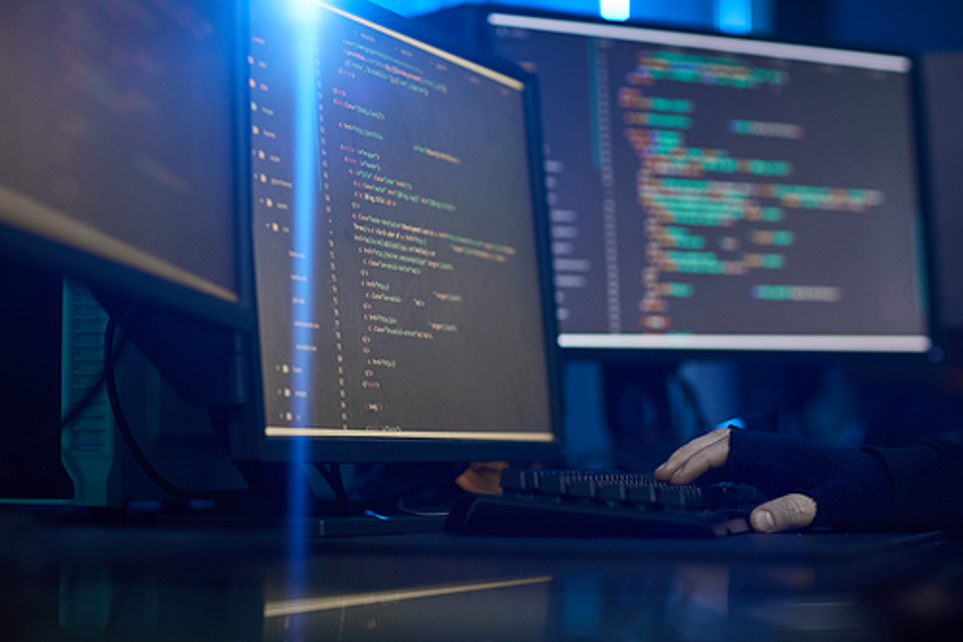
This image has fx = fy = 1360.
The black glove at [815, 477] is at a depth of 113 cm.
A straight line from the black glove at [815, 477] to the cable at [130, 432] would be 58 cm long.
In camera coordinates, the cable at [130, 432] has a depth of 118 cm.
